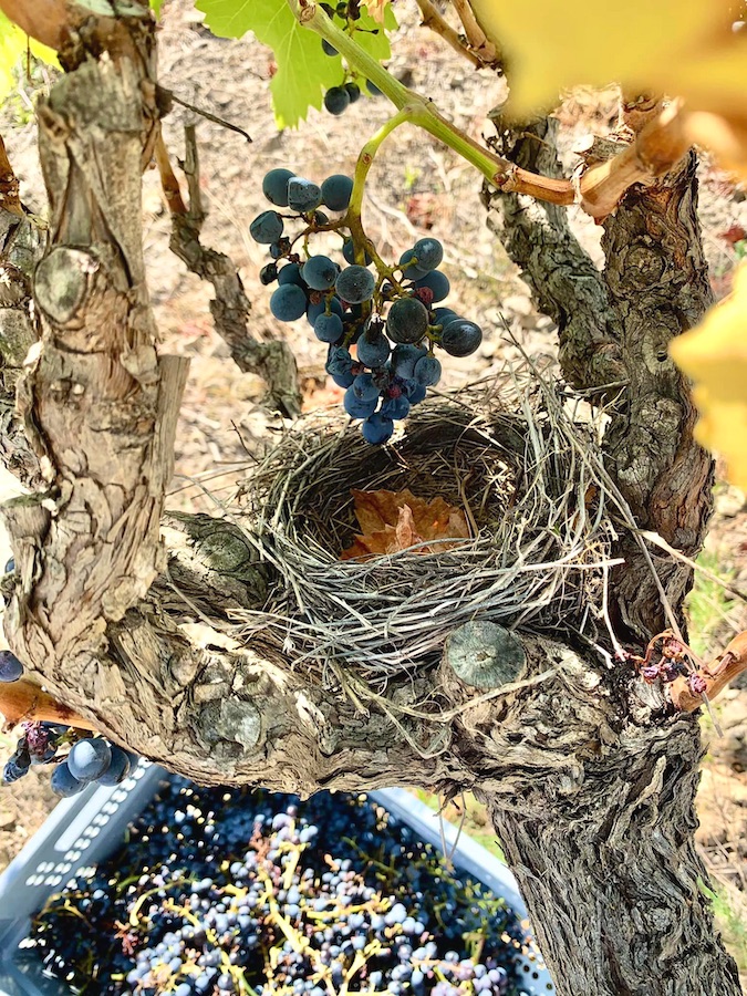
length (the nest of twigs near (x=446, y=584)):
14.5 cm
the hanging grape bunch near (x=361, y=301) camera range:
40.3 cm
